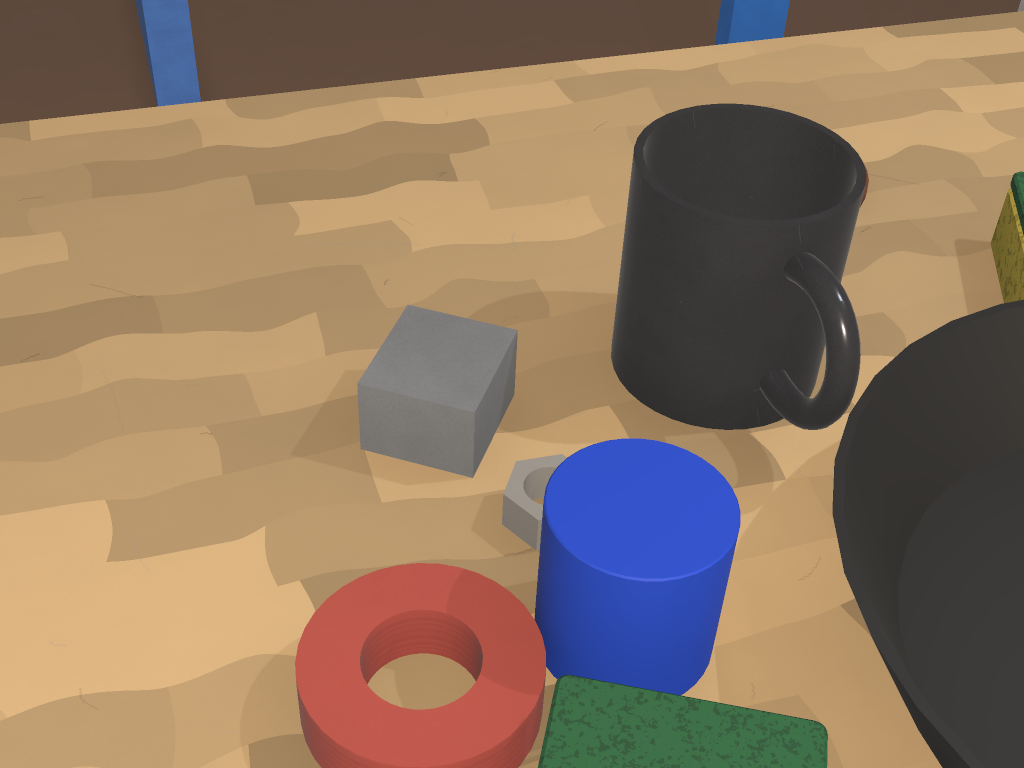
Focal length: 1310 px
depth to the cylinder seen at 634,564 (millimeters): 323
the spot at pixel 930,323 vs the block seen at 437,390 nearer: block seen at 437,390
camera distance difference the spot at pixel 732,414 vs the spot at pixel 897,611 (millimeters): 59
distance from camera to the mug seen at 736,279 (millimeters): 400
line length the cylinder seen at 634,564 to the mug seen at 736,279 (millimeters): 115
